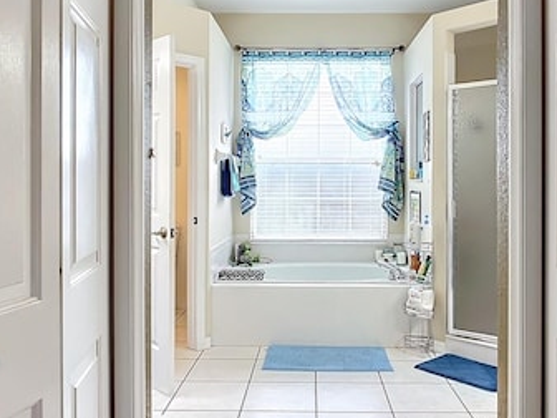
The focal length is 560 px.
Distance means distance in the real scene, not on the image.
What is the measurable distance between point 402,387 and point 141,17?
8.55 ft

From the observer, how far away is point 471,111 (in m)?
3.77

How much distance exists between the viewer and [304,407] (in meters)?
3.04

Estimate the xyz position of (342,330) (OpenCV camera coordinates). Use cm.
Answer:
(46, 86, 406)

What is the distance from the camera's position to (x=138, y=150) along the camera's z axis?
1.51m

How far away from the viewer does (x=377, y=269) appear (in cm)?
508

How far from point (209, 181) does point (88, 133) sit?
2735 millimetres

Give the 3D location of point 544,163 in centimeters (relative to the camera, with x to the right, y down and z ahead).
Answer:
(69, -12, 141)

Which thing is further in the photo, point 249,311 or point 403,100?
point 403,100

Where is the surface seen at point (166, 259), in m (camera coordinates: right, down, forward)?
(-0.65, 0.29, 3.32)

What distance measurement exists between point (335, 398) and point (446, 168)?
5.84ft

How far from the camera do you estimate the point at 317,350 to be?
396cm

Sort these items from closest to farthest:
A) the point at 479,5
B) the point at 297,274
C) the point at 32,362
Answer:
the point at 32,362 < the point at 479,5 < the point at 297,274

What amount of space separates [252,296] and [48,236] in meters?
3.11

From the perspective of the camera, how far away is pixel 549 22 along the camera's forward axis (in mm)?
1353

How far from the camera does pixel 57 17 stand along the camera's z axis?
1.04m

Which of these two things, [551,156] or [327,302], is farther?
[327,302]

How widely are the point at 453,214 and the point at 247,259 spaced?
2.00 meters

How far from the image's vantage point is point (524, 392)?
1.47 m

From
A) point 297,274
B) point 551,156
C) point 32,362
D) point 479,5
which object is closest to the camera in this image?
point 32,362

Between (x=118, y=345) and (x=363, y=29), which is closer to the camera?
(x=118, y=345)

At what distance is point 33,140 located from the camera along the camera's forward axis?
100 cm

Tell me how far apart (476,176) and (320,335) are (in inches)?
61.8
